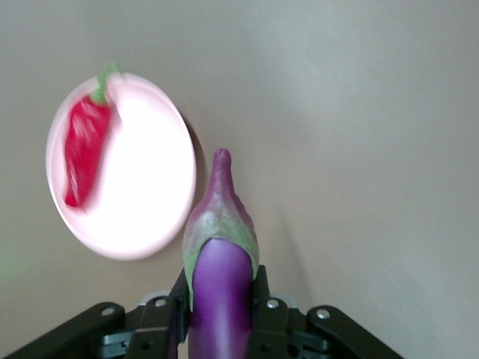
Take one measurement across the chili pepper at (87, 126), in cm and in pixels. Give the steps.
Physical size ≈ 15.4 cm
Edge pixels: (69, 205), (99, 76)
Size in the image = √((99 − 69)² + (205 − 76)²) = 132 px
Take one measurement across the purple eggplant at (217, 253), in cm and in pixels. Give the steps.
Physical size ≈ 3.5 cm
Edge pixels: (183, 253), (258, 253)
Size in the image = 258 − 183 = 75 px
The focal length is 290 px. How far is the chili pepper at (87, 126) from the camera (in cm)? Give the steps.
Depth = focal length × physical size / size in the image = 290 × 15.4 / 132 = 33.8 cm
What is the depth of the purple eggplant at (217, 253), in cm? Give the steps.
Depth = focal length × physical size / size in the image = 290 × 3.5 / 75 = 13.5 cm
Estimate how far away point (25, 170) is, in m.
0.40
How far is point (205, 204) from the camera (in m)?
0.14
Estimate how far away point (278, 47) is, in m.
0.29
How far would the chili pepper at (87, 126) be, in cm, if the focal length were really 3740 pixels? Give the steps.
Depth = focal length × physical size / size in the image = 3740 × 15.4 / 132 = 436.3 cm
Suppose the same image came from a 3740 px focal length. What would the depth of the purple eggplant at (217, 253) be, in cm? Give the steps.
Depth = focal length × physical size / size in the image = 3740 × 3.5 / 75 = 174.5 cm
